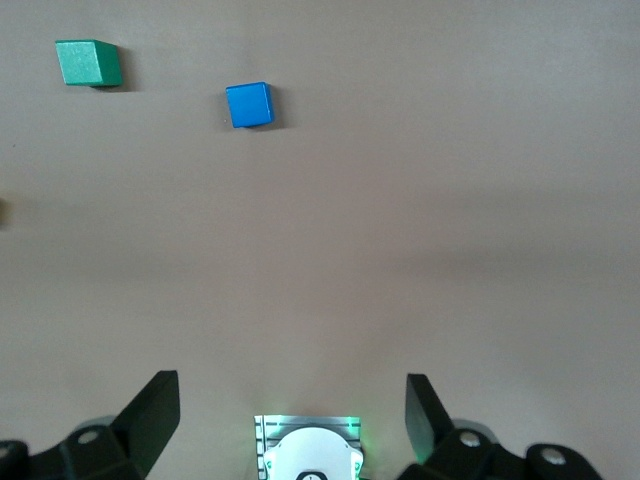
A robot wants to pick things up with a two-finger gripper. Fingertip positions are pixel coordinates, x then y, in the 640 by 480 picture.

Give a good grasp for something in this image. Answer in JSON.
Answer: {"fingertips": [[227, 109], [279, 101]]}

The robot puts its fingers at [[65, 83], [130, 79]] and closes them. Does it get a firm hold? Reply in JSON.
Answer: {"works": true}

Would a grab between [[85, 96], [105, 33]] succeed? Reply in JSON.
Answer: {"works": true}

